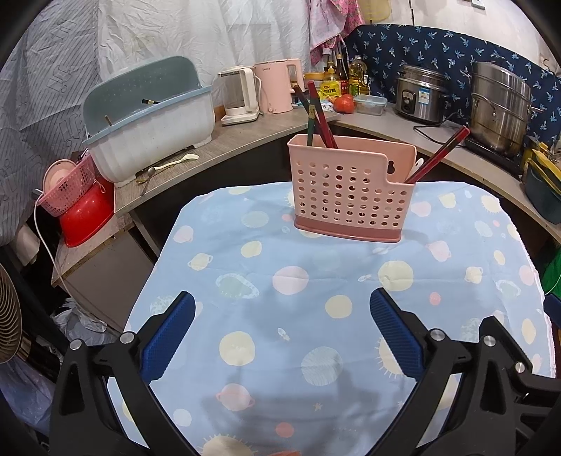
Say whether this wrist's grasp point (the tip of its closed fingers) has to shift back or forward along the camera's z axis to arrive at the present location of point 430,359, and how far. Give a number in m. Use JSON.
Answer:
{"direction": "back", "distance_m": 0.078}

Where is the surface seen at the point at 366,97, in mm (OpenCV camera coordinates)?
(401, -607, 819)

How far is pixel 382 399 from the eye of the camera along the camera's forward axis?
15.9 cm

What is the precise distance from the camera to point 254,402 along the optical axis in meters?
0.179

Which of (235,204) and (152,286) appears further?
(235,204)

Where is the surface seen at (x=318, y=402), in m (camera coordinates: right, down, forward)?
(0.040, 0.187, 0.172)

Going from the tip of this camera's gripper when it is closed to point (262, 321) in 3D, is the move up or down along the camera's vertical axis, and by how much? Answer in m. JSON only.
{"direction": "down", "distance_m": 0.083}

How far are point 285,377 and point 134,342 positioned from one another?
196 millimetres

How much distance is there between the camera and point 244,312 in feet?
0.871

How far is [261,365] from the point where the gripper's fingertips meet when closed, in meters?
0.151

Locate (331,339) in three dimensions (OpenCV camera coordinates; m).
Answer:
(0.060, 0.132, 0.226)

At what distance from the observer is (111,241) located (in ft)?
1.508

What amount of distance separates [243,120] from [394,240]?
66.6 cm

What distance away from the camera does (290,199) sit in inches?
16.65

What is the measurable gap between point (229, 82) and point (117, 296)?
87.6cm

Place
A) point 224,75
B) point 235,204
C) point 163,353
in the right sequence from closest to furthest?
point 163,353 → point 235,204 → point 224,75

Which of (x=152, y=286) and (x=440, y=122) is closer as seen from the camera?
(x=152, y=286)

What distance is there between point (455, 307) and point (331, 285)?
190 mm

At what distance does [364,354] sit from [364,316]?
5.1 centimetres

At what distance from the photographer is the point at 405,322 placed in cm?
7.4

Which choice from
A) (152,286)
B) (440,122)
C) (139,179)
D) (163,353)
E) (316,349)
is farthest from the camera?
(440,122)

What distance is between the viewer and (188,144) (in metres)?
0.564

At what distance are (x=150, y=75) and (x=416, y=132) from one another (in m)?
0.953

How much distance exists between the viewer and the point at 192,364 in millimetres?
214

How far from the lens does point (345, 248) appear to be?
1.052 feet

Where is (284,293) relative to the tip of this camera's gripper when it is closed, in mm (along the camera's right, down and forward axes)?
(6, 53, 149)

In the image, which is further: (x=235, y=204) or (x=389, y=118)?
(x=389, y=118)
